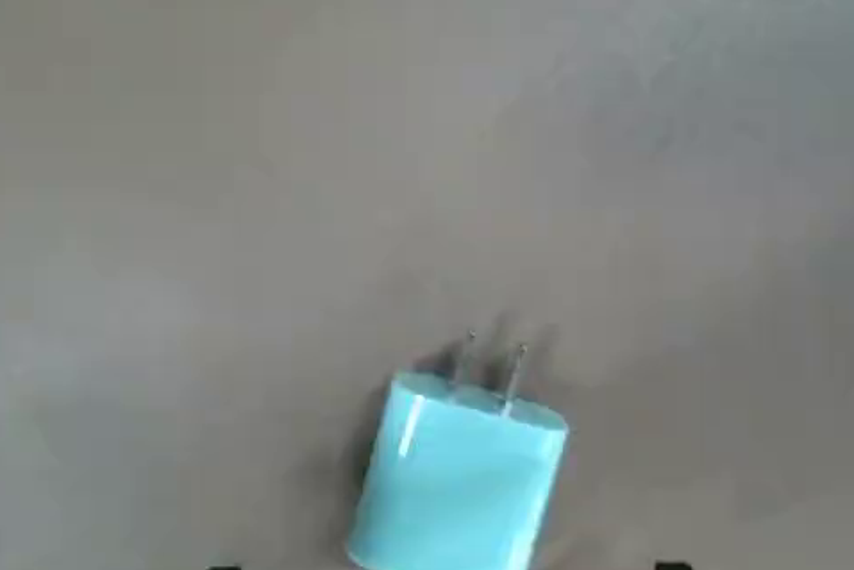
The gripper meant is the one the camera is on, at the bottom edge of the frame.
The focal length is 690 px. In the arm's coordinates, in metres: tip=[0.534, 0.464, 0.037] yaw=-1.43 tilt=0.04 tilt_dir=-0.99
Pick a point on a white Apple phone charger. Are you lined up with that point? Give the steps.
White Apple phone charger: pixel (456, 481)
Where the gripper would land: (456, 563)
Error right in the image ≈ 0.001 m
Error up in the image ≈ 0.019 m
Image right, in the arm's axes = (cos(yaw), sin(yaw)) = (cos(-1.43), sin(-1.43)) = (0.140, -0.990)
Image up, in the arm's axes = (-sin(yaw), cos(yaw)) = (0.990, 0.140)
Move = error right · image right + error up · image up = 0.001 · (0.140, -0.990) + 0.019 · (0.990, 0.140) = (0.019, 0.002) m
Goal = tip + move = (0.534, 0.464) + (0.019, 0.002) = (0.553, 0.466) m
Length of the move = √(0.019² + 0.002²) = 0.019 m
Lined up (within 0.02 m)? 0.019 < 0.02, so yes
